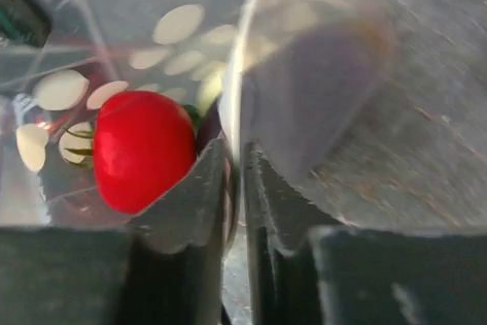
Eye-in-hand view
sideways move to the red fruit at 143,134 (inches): left 2.0
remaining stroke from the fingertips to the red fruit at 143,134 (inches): 2.2
